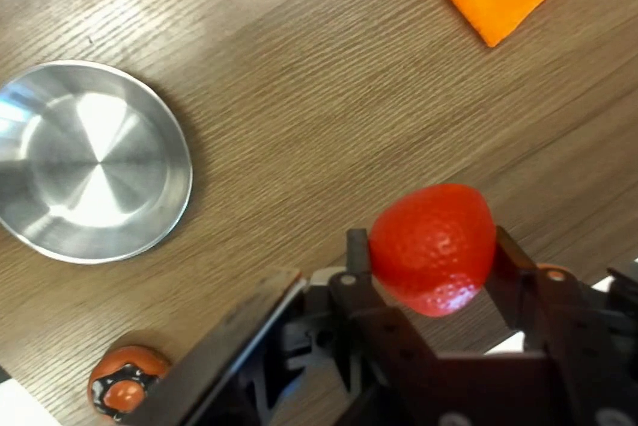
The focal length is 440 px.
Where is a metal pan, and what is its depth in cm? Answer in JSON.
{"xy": [95, 163], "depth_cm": 32.5}
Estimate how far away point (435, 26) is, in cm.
34.1
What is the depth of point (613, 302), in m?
0.12
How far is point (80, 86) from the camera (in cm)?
30.9
